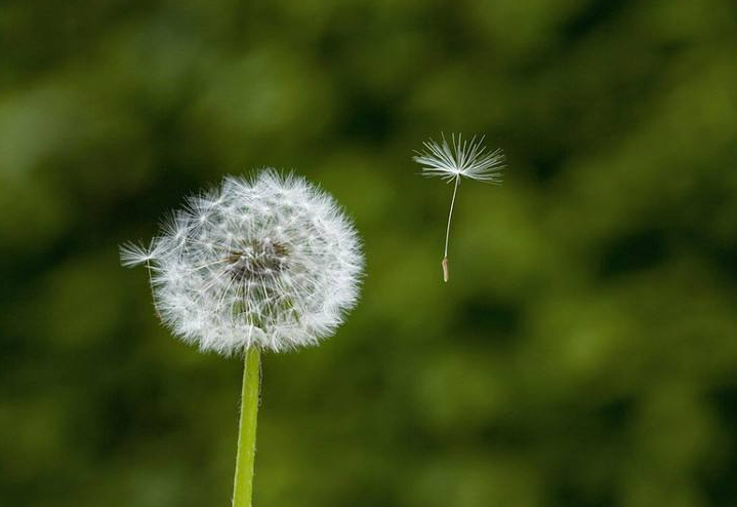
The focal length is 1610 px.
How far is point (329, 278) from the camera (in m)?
0.320
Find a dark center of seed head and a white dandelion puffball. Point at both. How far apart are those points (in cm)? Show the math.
Dark center of seed head: at (257, 260), depth ≈ 29.8 cm
White dandelion puffball: at (254, 266), depth ≈ 29.8 cm
Difference across the image ≈ 0.1 cm
Depth difference = 29.8 − 29.8 = 0.0 cm
Straight-line distance = √(difference across the image² + depth difference²) = √(0.1² + 0.0²) = 0.1 cm
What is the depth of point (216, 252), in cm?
30.6
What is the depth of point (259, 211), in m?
0.319
